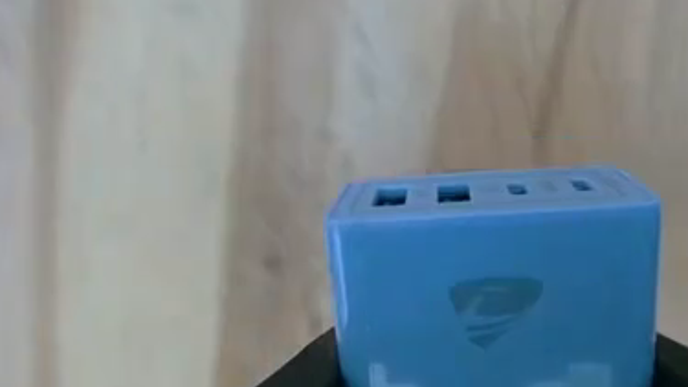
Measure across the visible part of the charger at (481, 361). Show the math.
Real size ≈ 4.3 cm
Edge pixels: (342, 368), (651, 354)
Apparent size = √((651 − 342)² + (368 − 354)²) = 309 px
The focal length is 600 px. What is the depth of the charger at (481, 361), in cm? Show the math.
Distance = focal length × real size / apparent size = 600 × 4.3 / 309 = 8.3 cm
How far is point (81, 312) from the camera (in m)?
0.151
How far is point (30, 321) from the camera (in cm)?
15.2
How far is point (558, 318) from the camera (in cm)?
8.1
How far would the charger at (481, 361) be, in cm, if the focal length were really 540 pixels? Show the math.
Distance = focal length × real size / apparent size = 540 × 4.3 / 309 = 7.5 cm
